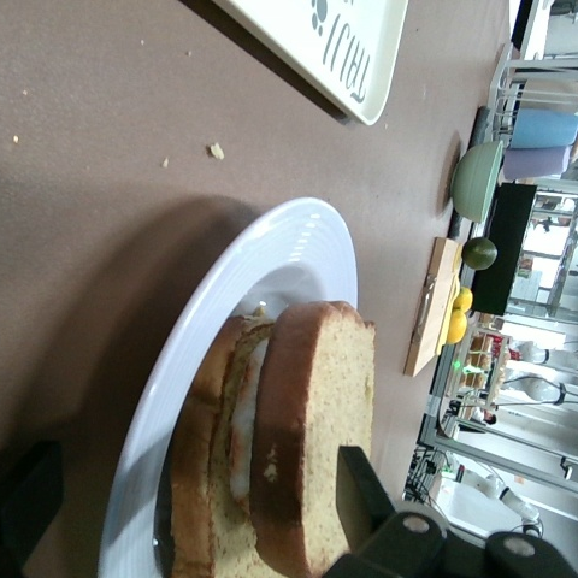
### Which way and how far, on each of its three axes, should the hand travel to reach the plate at (293,258)?
38 mm to the right, 74 mm up, 44 mm forward.

